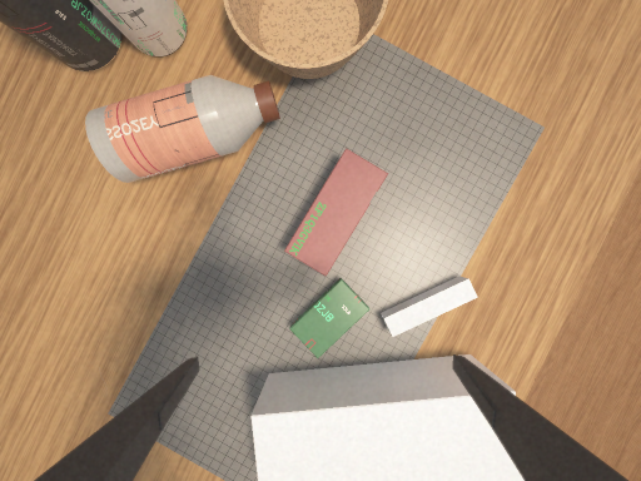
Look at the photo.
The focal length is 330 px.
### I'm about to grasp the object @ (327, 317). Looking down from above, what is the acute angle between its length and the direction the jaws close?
43 degrees.

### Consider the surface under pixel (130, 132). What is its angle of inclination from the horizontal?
11 degrees.

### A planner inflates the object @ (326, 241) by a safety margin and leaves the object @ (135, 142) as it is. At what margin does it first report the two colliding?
6.0 cm.

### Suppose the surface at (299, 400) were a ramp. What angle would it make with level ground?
90 degrees.

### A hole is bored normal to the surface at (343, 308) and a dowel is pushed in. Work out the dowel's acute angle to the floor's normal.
0 degrees.

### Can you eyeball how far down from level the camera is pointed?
89 degrees.

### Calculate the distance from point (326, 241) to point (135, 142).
16.1 cm.

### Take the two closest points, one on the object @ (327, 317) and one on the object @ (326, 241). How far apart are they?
1.2 cm.

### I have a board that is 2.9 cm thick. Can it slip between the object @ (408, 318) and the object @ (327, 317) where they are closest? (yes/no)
No.

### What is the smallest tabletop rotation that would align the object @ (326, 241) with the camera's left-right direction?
59 degrees.

